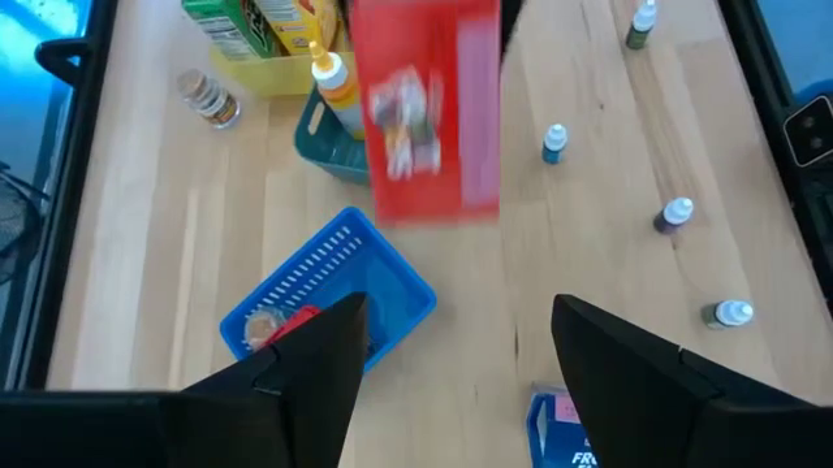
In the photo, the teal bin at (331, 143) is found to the left of the gripper.
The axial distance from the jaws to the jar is 15 inches.
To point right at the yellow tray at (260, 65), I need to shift 7 inches left and 3 inches up.
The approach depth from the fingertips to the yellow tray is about 14 inches.
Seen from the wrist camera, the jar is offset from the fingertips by 9 inches left.
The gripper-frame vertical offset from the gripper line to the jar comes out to 2 inches up.
